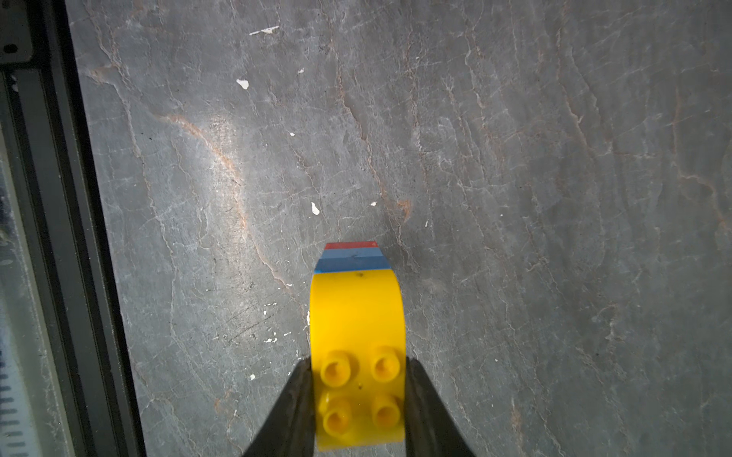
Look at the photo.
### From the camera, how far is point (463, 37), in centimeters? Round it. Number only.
22

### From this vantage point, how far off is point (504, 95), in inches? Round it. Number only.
9

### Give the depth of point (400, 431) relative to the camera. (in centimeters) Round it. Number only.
9

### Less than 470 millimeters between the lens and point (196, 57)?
Yep

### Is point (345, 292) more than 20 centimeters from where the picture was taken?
Nope

